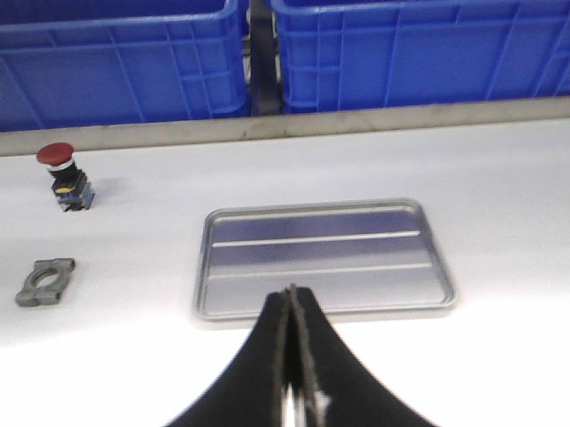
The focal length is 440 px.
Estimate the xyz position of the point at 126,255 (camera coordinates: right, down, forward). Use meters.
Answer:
(-0.163, 0.055, 0.460)

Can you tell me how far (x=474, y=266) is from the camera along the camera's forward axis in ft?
1.392

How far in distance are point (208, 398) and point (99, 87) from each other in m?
0.571

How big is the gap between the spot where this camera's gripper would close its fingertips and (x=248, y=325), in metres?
0.283

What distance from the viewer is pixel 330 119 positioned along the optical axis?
604 mm

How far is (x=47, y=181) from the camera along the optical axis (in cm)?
56.9

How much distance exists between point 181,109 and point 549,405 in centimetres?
51.0

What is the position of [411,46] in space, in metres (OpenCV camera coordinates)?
(0.158, -0.191, 0.539)

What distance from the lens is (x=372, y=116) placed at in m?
0.605

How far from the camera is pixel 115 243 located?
475 mm

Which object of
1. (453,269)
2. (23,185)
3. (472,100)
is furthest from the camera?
(472,100)

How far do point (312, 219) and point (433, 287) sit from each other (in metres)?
0.145

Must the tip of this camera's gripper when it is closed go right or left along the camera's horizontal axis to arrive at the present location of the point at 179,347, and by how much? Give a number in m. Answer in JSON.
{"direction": "left", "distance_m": 0.091}

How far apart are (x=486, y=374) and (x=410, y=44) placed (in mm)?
380

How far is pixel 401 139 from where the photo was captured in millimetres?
597

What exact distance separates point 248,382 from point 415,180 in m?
0.487

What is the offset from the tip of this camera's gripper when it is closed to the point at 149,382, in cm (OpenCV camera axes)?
(-10.9, 11.1, 23.6)

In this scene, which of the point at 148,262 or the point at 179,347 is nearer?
the point at 179,347

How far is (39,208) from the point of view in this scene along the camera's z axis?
527 millimetres

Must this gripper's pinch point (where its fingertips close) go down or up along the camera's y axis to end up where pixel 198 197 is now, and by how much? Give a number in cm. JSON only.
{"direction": "up", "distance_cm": 3.9}

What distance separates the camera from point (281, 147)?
600 millimetres

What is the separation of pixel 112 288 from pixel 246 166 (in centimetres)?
22.5

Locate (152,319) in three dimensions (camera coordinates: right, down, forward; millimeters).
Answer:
(-117, 105, 397)

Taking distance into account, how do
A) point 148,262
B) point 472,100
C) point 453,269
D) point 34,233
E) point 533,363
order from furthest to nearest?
point 472,100 > point 34,233 > point 148,262 > point 453,269 > point 533,363

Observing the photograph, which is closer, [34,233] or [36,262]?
[36,262]

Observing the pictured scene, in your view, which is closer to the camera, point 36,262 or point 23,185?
point 36,262

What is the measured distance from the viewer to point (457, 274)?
0.418 m
